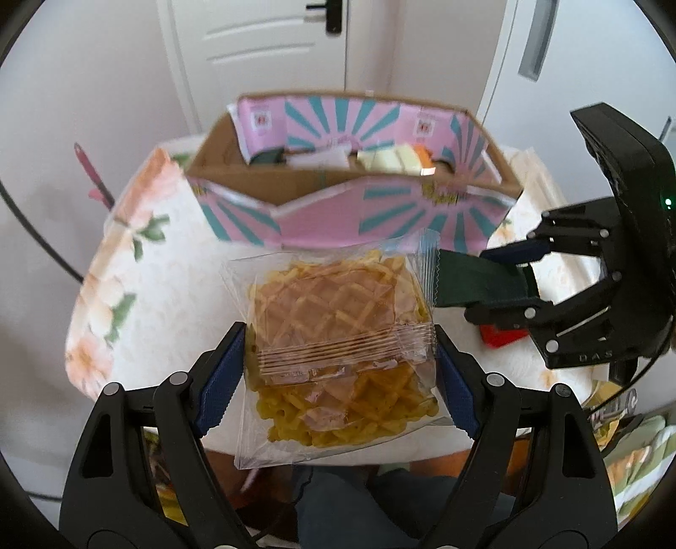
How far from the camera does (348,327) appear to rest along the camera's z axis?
0.317ft

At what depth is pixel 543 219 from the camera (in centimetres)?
17.3

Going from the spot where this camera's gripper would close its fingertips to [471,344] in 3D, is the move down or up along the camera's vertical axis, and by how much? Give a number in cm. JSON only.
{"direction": "down", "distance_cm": 4.8}

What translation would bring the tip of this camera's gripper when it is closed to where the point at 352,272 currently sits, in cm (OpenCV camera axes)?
(0.6, -2.9, -2.0)

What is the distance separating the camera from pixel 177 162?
1.211 feet

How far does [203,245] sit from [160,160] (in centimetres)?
22.1

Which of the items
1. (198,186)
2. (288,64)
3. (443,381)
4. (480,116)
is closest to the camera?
(443,381)

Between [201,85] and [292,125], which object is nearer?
[292,125]

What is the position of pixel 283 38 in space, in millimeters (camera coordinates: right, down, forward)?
(-226, -901, 768)

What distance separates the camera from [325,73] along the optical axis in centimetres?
92.4

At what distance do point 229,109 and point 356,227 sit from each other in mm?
216

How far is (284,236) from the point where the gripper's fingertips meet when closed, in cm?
15.1

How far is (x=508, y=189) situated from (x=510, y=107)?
0.882 feet

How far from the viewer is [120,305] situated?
227 mm

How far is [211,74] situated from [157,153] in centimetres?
88.1

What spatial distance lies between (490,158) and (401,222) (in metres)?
0.135

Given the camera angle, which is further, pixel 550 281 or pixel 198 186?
pixel 550 281

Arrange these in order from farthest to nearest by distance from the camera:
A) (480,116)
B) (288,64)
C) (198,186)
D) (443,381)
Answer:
1. (288,64)
2. (480,116)
3. (198,186)
4. (443,381)

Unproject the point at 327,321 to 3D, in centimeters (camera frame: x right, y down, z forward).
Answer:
(-0.4, 2.5, 9.9)

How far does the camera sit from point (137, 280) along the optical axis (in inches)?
9.72

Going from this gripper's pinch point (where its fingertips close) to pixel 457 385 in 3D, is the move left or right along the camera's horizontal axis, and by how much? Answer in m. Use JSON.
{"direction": "right", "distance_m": 0.040}

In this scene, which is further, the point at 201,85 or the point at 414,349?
the point at 201,85

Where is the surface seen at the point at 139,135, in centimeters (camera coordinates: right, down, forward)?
(-79.1, -48.4, 72.2)

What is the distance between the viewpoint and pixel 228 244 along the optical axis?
0.911 feet

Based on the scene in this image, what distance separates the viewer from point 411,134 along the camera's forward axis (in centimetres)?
31.9

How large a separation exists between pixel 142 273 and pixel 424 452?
35.4 centimetres

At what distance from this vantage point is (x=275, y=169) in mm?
193
